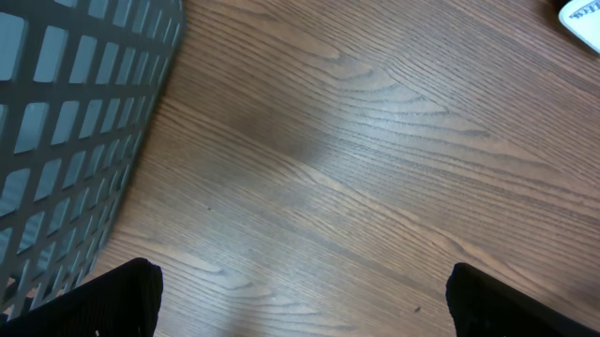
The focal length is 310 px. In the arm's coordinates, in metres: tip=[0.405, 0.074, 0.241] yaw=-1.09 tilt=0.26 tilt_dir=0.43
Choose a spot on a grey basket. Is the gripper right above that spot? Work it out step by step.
Grey basket: at (88, 48)
Where the gripper would land: (298, 155)
Offset right in the image ~ -0.112 m
Offset up in the image ~ 0.082 m
Image right, in the arm's axes = (cos(yaw), sin(yaw)) = (cos(-1.09), sin(-1.09)) = (0.462, -0.887)
Image up, in the arm's axes = (-sin(yaw), cos(yaw)) = (0.887, 0.462)
Move = offset right * image right + offset up * image up = -0.112 * (0.462, -0.887) + 0.082 * (0.887, 0.462) = (0.021, 0.137) m
New position = tip + move = (0.405, 0.074) + (0.021, 0.137) = (0.426, 0.211) m
Distance to move = sqrt(0.021**2 + 0.137**2) = 0.139 m
Lined up (within 0.02 m)? 0.139 >= 0.02, so no
